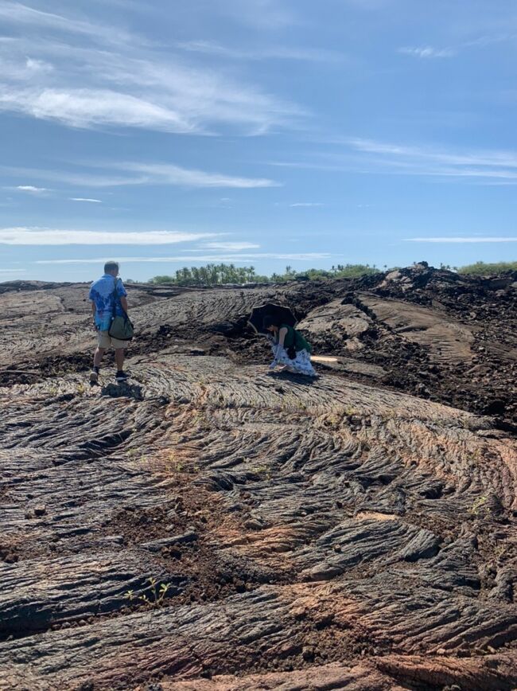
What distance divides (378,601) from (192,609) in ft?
4.47

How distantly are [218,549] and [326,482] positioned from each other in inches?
70.7

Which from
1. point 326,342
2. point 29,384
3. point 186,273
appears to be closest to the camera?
point 29,384

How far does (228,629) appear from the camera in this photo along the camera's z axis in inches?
161

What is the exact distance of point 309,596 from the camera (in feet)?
14.6

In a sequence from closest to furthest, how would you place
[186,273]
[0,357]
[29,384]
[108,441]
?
[108,441] → [29,384] → [0,357] → [186,273]

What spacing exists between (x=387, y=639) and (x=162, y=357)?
9035 millimetres

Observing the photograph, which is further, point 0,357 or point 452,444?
point 0,357

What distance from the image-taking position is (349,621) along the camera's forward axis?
13.9 feet

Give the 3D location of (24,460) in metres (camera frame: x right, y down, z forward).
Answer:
(-2.52, 1.24, 6.45)

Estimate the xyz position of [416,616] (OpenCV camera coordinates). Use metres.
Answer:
(1.14, 1.95, 4.33)

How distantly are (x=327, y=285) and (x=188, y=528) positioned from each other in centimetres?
2312

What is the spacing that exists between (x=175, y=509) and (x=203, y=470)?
37.9 inches

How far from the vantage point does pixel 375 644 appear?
409 cm

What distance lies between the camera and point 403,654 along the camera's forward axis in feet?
13.3

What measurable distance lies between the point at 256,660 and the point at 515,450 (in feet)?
17.0

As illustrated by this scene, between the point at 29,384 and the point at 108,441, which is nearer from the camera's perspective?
the point at 108,441

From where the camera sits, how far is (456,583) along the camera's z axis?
4754mm

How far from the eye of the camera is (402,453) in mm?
7414

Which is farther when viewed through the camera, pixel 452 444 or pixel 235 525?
pixel 452 444

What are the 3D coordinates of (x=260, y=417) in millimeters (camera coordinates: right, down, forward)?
(28, 1014, 8453)

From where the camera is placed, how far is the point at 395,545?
518 centimetres

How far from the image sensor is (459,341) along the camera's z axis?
16109 millimetres
